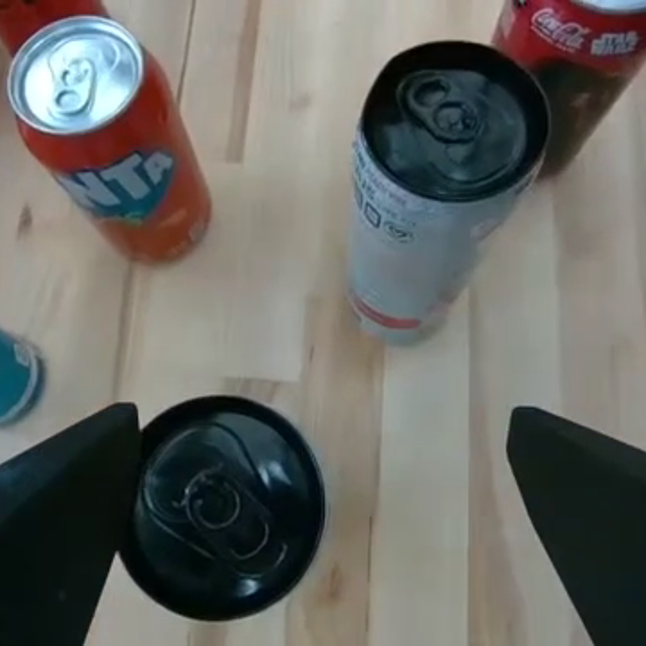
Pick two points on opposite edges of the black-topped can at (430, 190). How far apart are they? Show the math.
Physical size ≈ 4.9 cm
Opposite edges: (353, 152), (498, 224)
Size in pixels = √((498 - 353)² + (224 - 152)²) = 162 px
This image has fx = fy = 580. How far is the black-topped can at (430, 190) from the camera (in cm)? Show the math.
Depth = focal length · physical size / size in pixels = 580 · 4.9 / 162 = 17.5 cm
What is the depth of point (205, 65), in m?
0.367
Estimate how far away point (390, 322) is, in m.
0.275
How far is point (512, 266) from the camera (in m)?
0.316
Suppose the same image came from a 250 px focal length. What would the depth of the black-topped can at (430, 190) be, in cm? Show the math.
Depth = focal length · physical size / size in pixels = 250 · 4.9 / 162 = 7.6 cm
